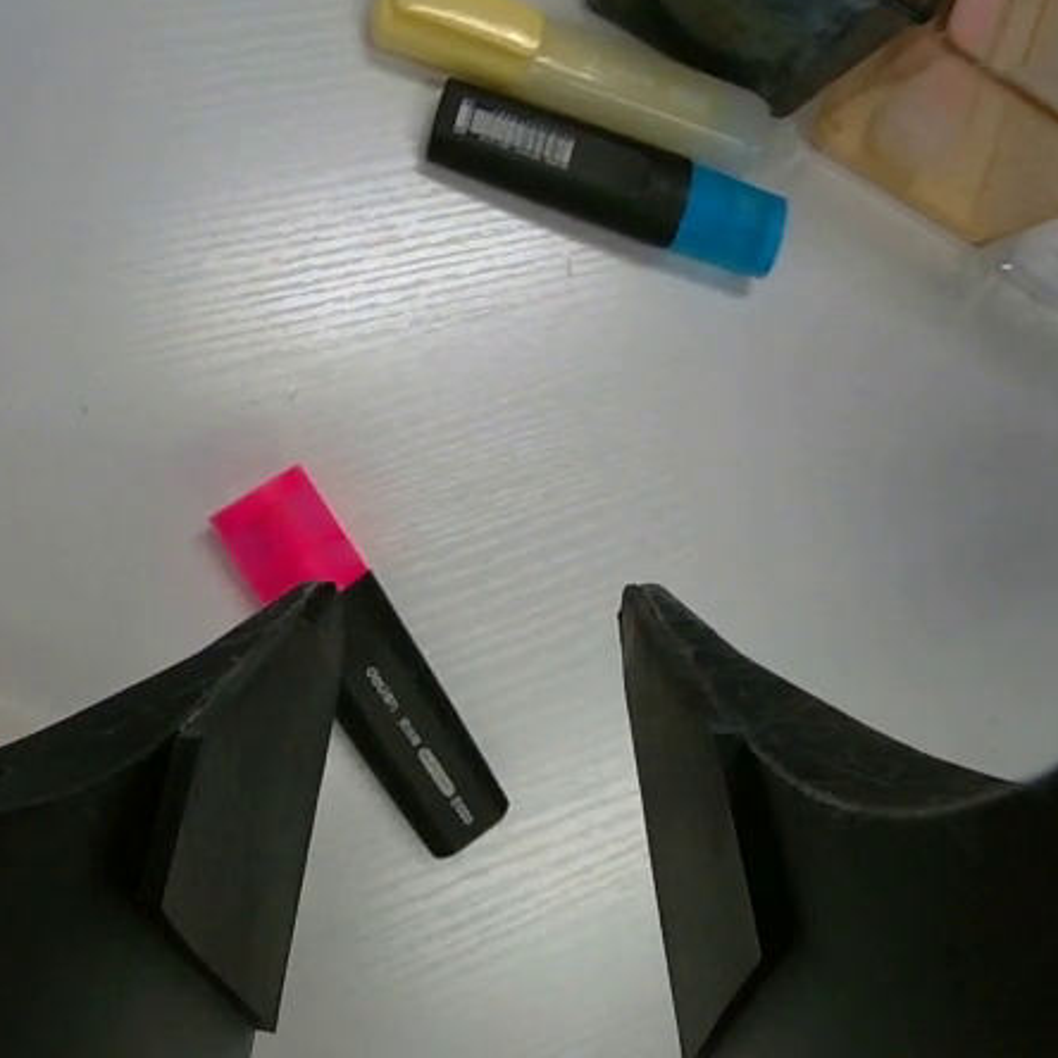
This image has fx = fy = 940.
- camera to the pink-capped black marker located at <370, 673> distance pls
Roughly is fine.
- 22cm
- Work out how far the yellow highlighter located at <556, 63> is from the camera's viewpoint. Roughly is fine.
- 25cm
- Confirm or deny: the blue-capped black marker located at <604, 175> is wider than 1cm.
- Yep
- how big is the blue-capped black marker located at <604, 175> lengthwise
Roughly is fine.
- 10cm
